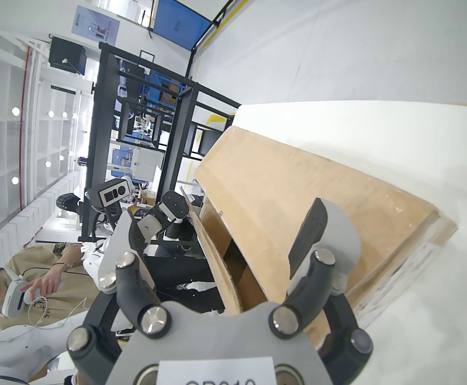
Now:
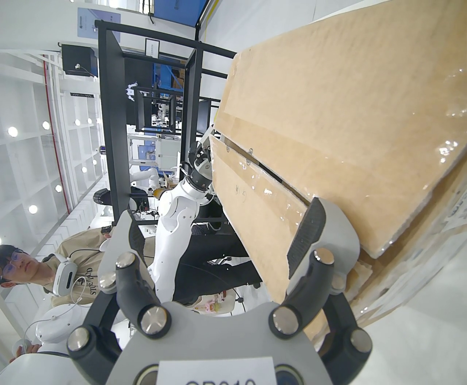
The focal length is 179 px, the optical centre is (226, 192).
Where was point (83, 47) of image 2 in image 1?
[75, 44]
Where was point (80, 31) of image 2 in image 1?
[74, 28]
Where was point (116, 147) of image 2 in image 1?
[97, 157]
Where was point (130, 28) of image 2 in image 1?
[135, 55]
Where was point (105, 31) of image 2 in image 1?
[108, 53]
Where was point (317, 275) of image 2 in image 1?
on the gripper
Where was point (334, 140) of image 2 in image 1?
hidden
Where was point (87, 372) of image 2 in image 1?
on the gripper
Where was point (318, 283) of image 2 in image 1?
on the gripper
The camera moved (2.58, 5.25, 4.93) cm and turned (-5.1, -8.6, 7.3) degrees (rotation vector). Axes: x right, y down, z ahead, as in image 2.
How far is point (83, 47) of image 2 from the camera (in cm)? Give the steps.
Same point in image 1: (75, 44)
Lens distortion: too large to triangulate
Depth ≈ 291.5 cm
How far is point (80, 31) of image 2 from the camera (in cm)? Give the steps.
Same point in image 1: (74, 28)
Lens distortion: too large to triangulate
Depth ≈ 281.4 cm
